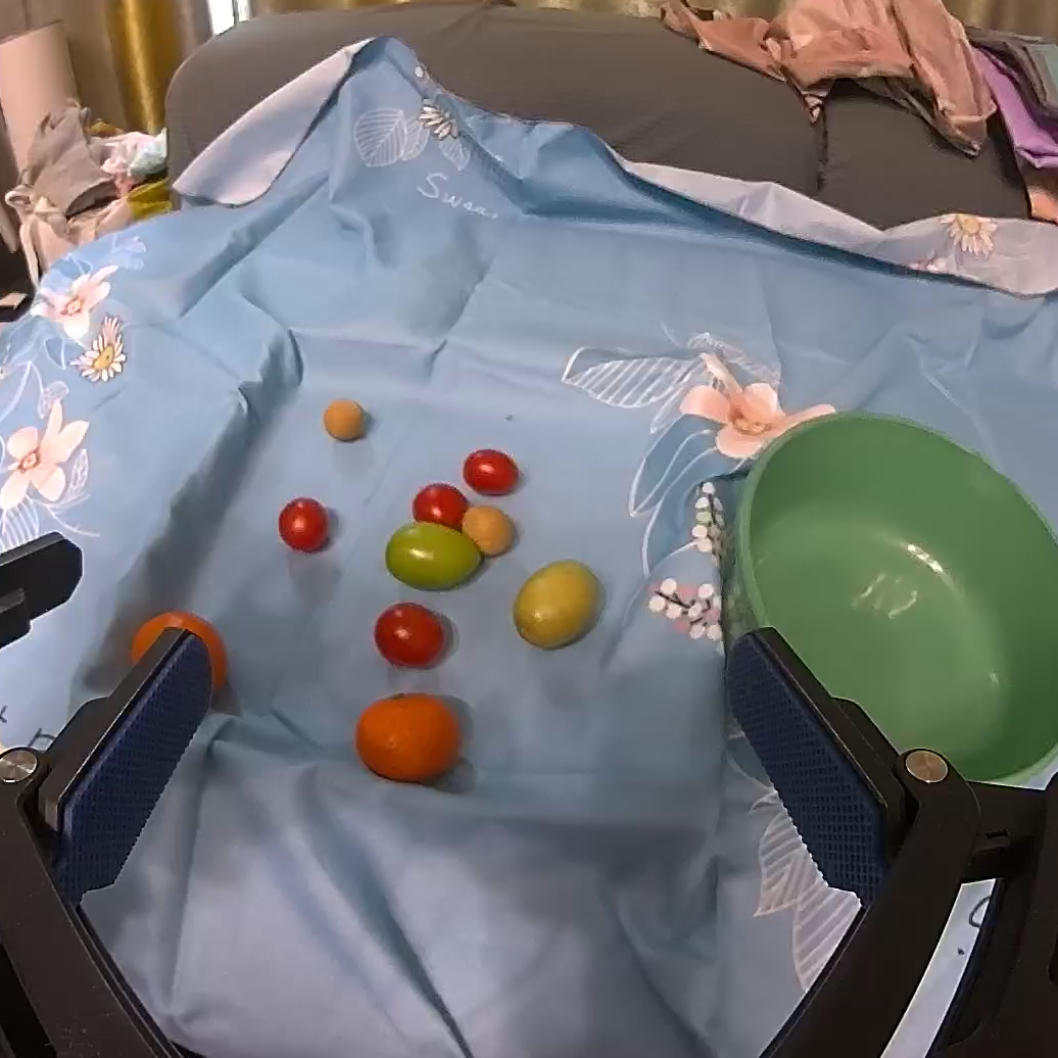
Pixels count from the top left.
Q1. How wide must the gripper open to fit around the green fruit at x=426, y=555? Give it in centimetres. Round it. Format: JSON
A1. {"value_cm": 4}

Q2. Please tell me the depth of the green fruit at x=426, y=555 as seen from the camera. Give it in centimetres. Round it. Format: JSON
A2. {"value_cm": 30}

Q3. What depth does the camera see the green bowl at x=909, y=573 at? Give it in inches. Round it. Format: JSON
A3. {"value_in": 12}

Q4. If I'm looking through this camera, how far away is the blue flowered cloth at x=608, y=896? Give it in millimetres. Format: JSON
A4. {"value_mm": 194}

